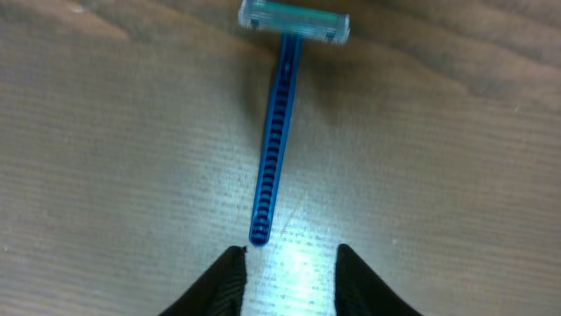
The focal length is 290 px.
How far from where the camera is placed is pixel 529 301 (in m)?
0.17

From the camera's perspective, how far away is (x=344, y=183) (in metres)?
0.15

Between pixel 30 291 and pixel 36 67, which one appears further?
pixel 30 291

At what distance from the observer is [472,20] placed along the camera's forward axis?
0.410ft

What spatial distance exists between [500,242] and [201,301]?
0.17 metres

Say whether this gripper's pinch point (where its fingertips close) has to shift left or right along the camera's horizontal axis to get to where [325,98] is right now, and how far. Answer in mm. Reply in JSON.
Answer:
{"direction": "right", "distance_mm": 21}

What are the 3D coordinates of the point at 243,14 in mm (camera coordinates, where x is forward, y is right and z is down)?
(110, -16, -56)

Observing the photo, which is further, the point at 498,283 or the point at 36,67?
the point at 498,283

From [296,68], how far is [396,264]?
0.397 feet

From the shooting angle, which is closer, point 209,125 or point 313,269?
point 209,125

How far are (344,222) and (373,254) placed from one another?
27 millimetres

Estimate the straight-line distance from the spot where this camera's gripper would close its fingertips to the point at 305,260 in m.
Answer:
0.07

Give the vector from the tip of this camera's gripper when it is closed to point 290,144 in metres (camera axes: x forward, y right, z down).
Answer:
(0.048, 0.005, -0.041)

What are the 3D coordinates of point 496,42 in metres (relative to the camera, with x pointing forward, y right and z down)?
(0.127, 0.097, -0.052)

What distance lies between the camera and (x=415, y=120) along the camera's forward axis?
0.14 meters

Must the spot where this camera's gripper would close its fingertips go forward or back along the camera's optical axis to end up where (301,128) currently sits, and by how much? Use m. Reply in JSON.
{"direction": "forward", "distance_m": 0.045}

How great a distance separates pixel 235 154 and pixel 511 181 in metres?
0.14

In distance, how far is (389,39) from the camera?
12.8cm

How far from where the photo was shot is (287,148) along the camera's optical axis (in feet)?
0.47

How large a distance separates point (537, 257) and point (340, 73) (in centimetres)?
15.3

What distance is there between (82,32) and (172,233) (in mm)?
108

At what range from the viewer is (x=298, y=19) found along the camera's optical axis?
112 mm

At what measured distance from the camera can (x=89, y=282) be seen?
0.17 m

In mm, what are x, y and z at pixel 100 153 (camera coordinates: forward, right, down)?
(146, -94, -3)

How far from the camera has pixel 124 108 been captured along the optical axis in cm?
13.9
